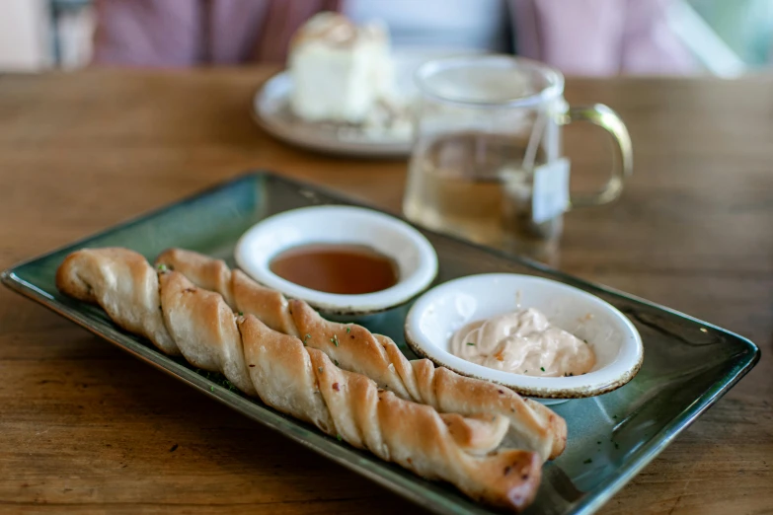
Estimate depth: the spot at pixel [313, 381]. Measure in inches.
18.5 in
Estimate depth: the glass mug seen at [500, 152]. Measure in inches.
24.5 in
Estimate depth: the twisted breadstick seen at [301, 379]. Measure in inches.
18.6 in
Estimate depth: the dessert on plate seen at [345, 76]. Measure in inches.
29.6 in
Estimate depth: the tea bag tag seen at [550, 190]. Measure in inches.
24.0 in
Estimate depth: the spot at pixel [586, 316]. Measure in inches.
20.8 in
